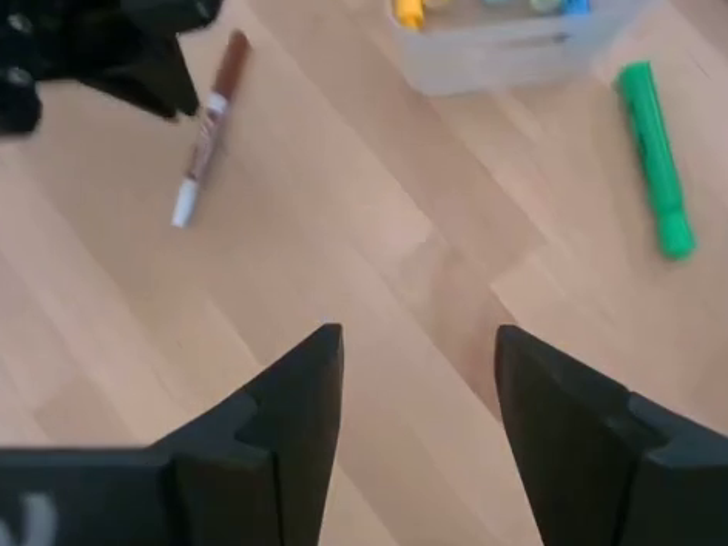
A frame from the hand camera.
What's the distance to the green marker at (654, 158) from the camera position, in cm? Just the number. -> 29.3
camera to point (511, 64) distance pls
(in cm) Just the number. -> 28.7
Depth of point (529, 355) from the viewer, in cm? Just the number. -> 8.9
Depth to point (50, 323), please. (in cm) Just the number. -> 33.5
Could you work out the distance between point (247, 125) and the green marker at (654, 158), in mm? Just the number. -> 256
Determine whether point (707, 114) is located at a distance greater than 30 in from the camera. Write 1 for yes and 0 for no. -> 0
